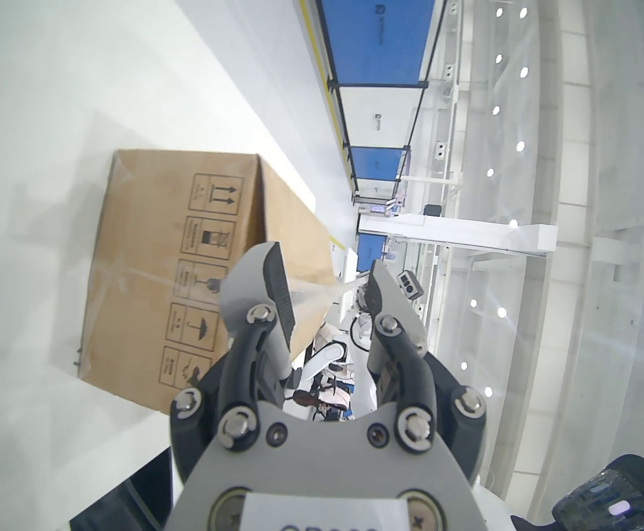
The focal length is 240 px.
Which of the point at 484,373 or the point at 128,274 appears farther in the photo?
the point at 484,373

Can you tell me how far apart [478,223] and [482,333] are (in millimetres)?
2844

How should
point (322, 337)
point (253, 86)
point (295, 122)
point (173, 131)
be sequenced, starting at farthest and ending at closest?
1. point (322, 337)
2. point (295, 122)
3. point (253, 86)
4. point (173, 131)

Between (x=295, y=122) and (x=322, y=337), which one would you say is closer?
(x=295, y=122)

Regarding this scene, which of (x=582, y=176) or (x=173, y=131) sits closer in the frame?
(x=173, y=131)

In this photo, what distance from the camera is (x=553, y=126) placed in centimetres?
501.5

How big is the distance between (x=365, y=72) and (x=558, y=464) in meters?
7.583

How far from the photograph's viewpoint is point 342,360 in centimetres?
217.7

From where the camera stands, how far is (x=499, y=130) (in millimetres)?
5664

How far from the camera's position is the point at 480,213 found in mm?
5977

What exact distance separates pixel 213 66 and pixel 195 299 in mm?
348

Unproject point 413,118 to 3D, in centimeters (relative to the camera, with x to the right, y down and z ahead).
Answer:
(113.5, -195.0, 312.1)

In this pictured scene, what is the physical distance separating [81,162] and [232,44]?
148.9 centimetres

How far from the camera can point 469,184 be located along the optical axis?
5.942 metres

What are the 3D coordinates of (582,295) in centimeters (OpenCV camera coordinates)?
(531.8, 63.4, 464.2)

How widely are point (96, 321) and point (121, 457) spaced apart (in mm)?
202

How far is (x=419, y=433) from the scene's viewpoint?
0.184ft

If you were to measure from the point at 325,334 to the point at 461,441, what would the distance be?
2742mm

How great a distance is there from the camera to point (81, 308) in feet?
0.726

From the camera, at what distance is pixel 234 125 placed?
402mm

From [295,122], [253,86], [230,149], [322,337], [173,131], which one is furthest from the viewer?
[322,337]

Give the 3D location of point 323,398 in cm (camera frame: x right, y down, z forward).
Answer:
(-4.5, 148.8, 265.7)

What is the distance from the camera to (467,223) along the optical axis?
5.876 meters
